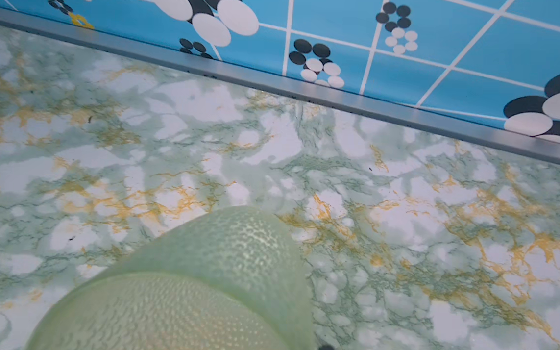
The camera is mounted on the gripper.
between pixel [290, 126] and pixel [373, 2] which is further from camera Looks like pixel [290, 126].
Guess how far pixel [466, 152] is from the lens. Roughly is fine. About 43 cm from the camera.
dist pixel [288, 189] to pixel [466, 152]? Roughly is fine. 24 cm
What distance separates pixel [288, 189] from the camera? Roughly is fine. Its depth is about 42 cm.
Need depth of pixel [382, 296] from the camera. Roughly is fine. It's roughly 38 cm from the lens.
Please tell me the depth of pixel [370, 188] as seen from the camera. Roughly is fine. Roughly 42 cm from the viewpoint.
